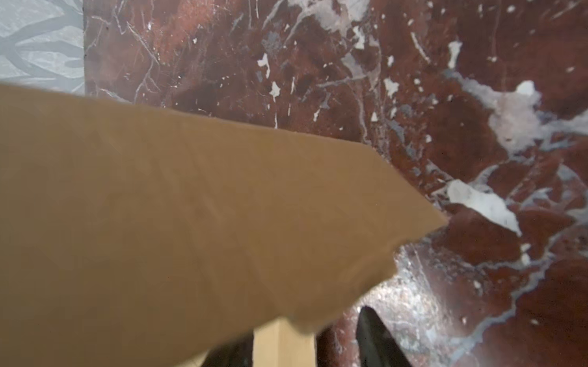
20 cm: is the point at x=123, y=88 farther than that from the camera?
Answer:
yes
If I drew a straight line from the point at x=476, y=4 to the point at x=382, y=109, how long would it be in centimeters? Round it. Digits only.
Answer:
5
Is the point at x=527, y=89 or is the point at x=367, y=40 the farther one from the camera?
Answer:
point at x=367, y=40
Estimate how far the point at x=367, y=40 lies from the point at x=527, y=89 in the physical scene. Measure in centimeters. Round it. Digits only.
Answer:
7
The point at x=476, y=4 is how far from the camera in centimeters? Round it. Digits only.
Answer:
10
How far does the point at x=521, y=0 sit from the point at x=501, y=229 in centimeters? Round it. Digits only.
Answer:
8
